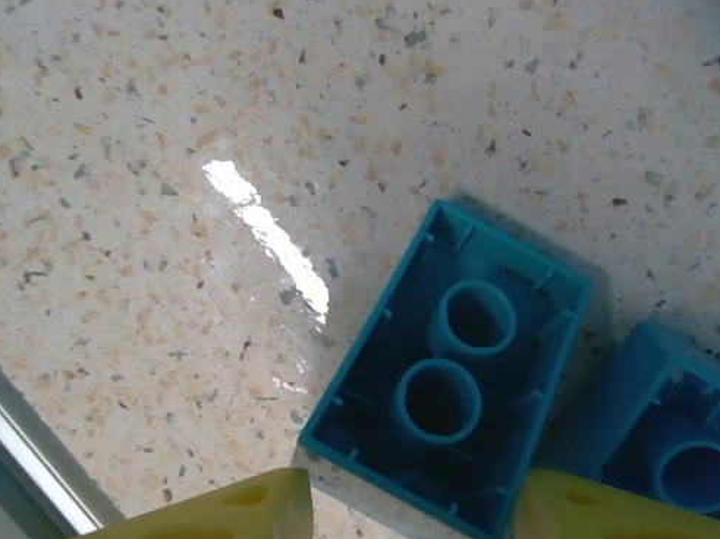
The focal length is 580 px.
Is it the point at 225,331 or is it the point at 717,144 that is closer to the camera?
the point at 717,144

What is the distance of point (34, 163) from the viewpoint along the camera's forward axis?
123mm

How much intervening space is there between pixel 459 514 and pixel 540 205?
0.184 ft

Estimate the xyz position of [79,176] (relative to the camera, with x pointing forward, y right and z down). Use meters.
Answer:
(0.121, -0.057, -0.019)

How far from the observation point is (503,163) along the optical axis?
10.3 centimetres

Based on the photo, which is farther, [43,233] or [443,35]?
[43,233]

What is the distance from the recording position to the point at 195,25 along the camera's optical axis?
0.360ft

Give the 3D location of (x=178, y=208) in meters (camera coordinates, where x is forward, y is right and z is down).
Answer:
(0.118, -0.036, -0.012)

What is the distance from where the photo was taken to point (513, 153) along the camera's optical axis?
102mm

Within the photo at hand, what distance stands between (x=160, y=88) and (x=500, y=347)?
80 millimetres

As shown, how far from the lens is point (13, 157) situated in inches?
4.86

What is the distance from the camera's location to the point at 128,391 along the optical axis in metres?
0.13

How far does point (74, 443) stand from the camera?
0.14m

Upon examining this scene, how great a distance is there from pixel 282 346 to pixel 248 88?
0.05 m

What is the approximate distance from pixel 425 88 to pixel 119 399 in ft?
0.31

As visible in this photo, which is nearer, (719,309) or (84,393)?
(719,309)

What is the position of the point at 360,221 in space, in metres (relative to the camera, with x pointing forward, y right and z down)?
(0.111, 0.000, -0.009)

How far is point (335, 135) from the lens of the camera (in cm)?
10.8

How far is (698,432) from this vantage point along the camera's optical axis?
8.5 centimetres

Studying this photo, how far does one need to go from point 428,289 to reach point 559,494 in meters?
0.04

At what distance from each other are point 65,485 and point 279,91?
10.6 centimetres
